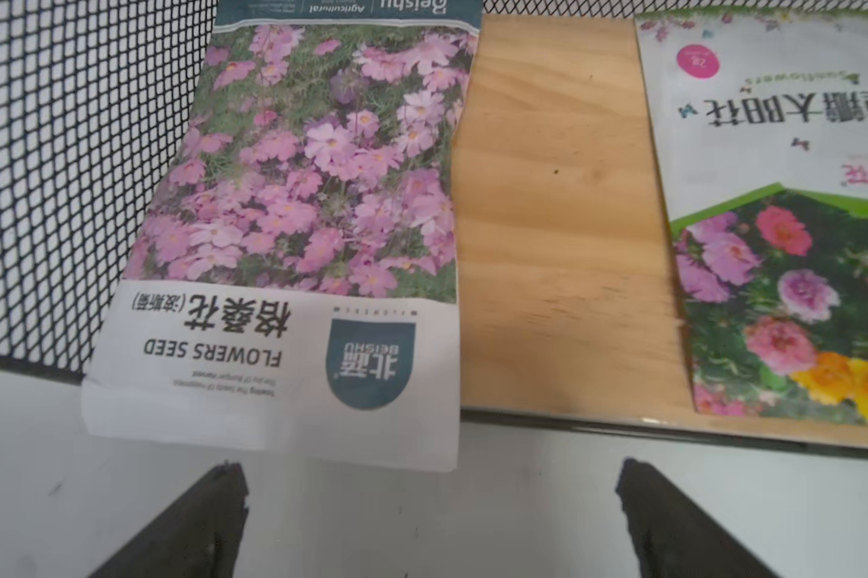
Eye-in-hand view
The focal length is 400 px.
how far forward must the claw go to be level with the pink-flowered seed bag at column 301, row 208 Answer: Roughly 78 millimeters
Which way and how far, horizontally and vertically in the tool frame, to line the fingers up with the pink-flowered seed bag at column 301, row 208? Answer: Left 39 millimeters / up 29 millimeters
